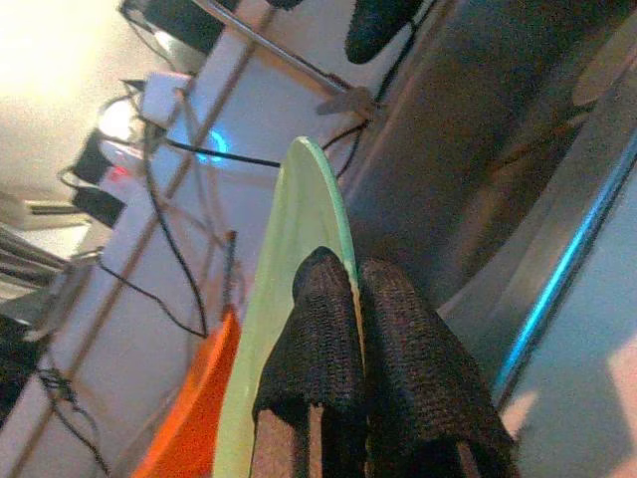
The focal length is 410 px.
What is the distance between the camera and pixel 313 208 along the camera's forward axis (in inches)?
6.94

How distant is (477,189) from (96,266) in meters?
0.517

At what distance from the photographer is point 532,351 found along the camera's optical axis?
0.120m

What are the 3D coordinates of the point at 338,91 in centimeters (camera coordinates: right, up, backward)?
(2.1, 20.1, -53.9)

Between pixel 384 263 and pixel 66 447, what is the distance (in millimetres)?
677

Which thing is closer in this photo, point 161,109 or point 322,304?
point 322,304

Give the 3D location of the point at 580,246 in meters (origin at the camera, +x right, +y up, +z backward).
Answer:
(0.080, -0.002, -0.125)

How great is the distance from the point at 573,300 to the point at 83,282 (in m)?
0.573

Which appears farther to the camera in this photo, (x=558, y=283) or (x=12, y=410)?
(x=12, y=410)

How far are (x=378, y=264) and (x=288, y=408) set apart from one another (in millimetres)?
39

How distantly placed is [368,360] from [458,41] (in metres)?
0.541

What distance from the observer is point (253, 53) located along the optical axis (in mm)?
548

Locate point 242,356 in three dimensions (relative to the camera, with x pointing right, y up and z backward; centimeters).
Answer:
(-5.0, -7.1, -24.8)

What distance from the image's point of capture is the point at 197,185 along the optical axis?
55.3 centimetres

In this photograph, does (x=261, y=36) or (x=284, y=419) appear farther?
(x=261, y=36)

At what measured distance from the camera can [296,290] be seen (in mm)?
91

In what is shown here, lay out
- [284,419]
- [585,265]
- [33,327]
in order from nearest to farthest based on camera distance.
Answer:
[284,419] → [585,265] → [33,327]

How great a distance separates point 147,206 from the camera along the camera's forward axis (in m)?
0.538

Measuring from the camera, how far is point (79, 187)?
0.602 m

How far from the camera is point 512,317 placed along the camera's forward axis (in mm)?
132

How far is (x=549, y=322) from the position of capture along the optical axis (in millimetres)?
121

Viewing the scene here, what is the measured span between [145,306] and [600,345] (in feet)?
1.830

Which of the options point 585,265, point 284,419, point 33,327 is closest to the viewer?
point 284,419
